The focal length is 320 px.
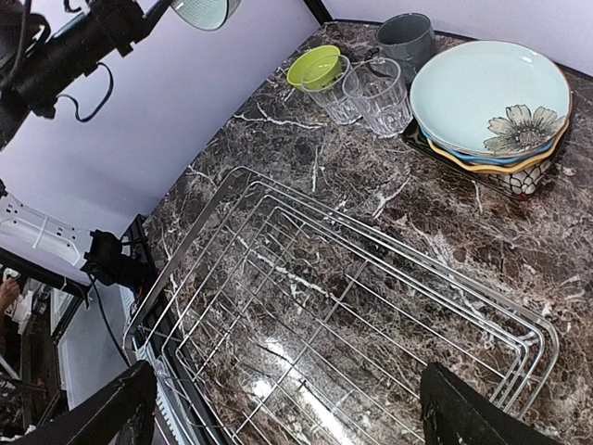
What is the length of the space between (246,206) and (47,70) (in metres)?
0.38

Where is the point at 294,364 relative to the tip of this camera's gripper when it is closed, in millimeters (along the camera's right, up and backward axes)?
(7, -121, -269)

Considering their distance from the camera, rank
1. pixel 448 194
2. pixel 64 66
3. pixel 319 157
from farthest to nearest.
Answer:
1. pixel 319 157
2. pixel 448 194
3. pixel 64 66

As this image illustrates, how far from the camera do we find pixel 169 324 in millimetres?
518

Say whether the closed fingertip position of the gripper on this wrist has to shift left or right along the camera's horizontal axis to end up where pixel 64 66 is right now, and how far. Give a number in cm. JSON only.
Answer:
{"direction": "left", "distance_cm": 21.5}

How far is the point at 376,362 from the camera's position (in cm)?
31.0

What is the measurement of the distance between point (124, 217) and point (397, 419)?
29.47 inches

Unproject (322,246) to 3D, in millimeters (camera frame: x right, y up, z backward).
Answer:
(46, -30, -418)

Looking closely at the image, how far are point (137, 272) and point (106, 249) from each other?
0.296 feet

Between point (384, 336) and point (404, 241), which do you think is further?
point (404, 241)

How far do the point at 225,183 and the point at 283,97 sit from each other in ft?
0.72

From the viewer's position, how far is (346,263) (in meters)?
0.39

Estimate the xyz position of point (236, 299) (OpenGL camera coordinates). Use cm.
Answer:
(-7.6, -11.3, -45.8)

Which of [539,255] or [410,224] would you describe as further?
[410,224]

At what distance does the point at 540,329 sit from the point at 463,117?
0.24 meters

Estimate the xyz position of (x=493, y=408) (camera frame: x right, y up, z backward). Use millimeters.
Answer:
(53, -48, -61)

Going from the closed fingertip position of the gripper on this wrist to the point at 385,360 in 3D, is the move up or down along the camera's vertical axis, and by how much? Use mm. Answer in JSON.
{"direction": "down", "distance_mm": 94}

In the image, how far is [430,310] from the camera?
0.30 meters

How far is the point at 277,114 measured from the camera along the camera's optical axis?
2.015 feet

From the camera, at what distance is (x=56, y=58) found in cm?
21.8

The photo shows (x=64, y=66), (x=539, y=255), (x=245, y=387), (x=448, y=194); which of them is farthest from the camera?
(x=245, y=387)

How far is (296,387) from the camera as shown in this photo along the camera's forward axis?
345mm

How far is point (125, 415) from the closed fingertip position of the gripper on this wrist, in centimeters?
5.2

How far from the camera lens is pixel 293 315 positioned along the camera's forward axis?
394 mm

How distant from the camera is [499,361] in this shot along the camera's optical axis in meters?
0.24

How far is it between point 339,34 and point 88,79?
1.864 ft
